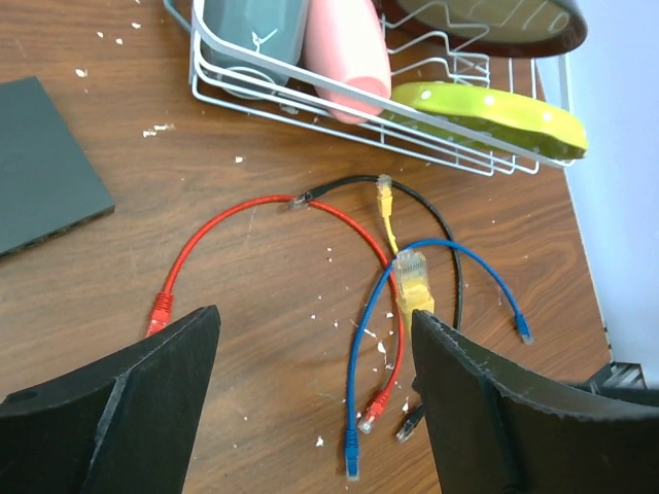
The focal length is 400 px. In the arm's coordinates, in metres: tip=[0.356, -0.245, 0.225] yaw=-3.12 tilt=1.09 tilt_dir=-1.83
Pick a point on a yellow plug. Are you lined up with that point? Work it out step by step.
Yellow plug: at (410, 270)
Where the gripper would land if lowered vertically: (200, 319)
Error right in the image ≈ 0.031 m
Error up in the image ≈ 0.017 m
Image right, in the arm's axes = (cos(yaw), sin(yaw)) = (cos(-3.12), sin(-3.12)) = (-1.000, -0.022)
Image up, in the arm's axes = (-sin(yaw), cos(yaw)) = (0.022, -1.000)
Move = error right · image right + error up · image up = 0.031 · (-1.000, -0.022) + 0.017 · (0.022, -1.000) = (-0.031, -0.018) m
New position = tip + move = (0.356, -0.245) + (-0.031, -0.018) = (0.325, -0.263) m
Length of the move = √((-0.031)² + (-0.018)²) = 0.036 m
Lined up (within 0.02 m)? 0.036 ≥ 0.02, so no
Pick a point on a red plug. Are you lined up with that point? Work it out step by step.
Red plug: at (376, 409)
Where the gripper would land if lowered vertically: (200, 319)
Error right in the image ≈ 0.169 m
Error up in the image ≈ -0.086 m
Image right, in the arm's axes = (cos(yaw), sin(yaw)) = (cos(-3.12), sin(-3.12)) = (-1.000, -0.022)
Image up, in the arm's axes = (-sin(yaw), cos(yaw)) = (0.022, -1.000)
Move = error right · image right + error up · image up = 0.169 · (-1.000, -0.022) + (-0.086) · (0.022, -1.000) = (-0.171, 0.082) m
New position = tip + move = (0.356, -0.245) + (-0.171, 0.082) = (0.185, -0.163) m
Length of the move = √((-0.171)² + 0.082²) = 0.190 m
Lined up (within 0.02 m)? 0.190 ≥ 0.02, so no
